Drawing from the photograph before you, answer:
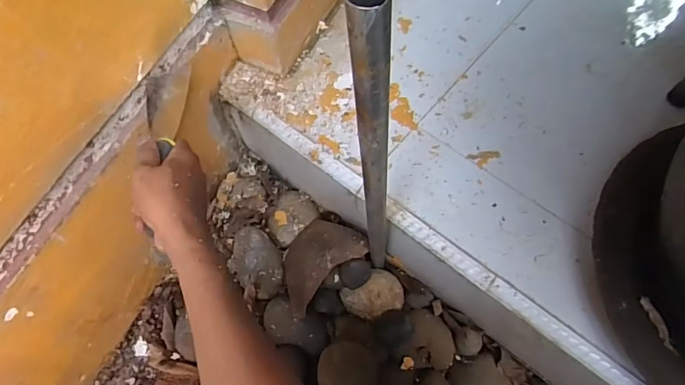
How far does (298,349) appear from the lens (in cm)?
63.4

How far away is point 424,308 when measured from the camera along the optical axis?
26.47 inches

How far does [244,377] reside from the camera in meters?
0.368

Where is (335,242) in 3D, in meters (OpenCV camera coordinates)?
(-0.010, 0.073, 0.643)

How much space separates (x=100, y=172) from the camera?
509mm

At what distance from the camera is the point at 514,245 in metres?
0.535

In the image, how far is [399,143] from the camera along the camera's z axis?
1.983ft

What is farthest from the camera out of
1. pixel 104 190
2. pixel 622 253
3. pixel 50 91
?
pixel 104 190

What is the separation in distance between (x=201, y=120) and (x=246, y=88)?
8.1 centimetres

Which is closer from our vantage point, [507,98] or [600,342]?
[600,342]

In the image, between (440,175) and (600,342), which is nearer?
(600,342)

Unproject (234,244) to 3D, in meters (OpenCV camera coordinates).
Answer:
(-0.175, 0.085, 0.722)

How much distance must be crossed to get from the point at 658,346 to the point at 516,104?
338 millimetres

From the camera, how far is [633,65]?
0.634 metres

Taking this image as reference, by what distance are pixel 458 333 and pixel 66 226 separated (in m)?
0.527

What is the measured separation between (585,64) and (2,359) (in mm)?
825

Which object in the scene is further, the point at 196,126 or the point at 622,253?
the point at 196,126

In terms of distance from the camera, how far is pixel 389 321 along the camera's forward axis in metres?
0.637

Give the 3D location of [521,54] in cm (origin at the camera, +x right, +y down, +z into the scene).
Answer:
(26.6, -20.5, 65.9)

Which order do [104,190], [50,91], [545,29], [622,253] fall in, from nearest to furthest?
[50,91], [622,253], [104,190], [545,29]

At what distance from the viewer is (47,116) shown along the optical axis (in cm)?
41.9

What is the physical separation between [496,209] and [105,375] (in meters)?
0.628

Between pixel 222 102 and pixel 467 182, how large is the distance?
1.238 ft
